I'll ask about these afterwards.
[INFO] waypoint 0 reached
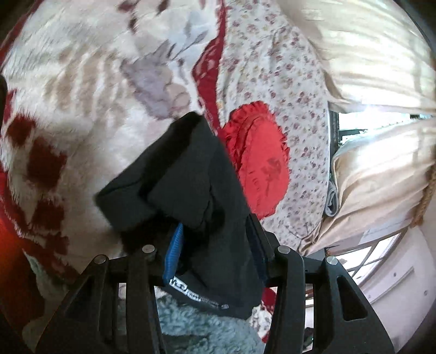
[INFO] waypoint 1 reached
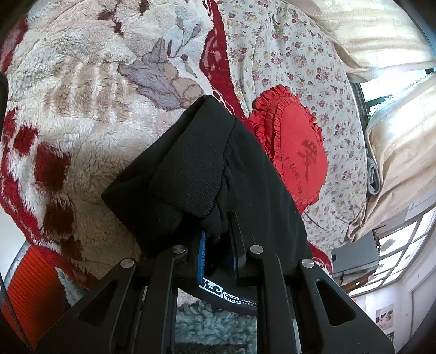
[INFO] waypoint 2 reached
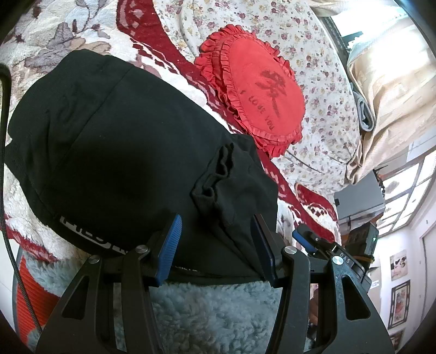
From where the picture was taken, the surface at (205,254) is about 5.8 inches away.
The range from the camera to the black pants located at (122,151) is 4.3 inches.
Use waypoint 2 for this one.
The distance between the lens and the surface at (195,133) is 7.1 inches.
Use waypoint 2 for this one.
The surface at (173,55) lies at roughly 10.8 inches from the camera.
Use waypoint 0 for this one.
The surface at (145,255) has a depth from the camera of 2.8 inches.
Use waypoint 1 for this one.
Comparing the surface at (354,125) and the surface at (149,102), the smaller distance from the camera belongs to the surface at (149,102).
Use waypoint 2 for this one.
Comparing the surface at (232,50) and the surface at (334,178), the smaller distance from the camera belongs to the surface at (232,50).
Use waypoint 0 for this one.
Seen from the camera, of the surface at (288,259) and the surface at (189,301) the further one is the surface at (189,301).
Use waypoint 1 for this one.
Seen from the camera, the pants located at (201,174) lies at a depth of 4.5 inches.
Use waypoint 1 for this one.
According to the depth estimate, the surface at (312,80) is 19.6 inches from the camera.
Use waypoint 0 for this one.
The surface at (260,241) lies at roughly 3.5 inches from the camera.
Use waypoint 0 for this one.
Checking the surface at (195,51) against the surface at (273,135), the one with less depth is the surface at (195,51).
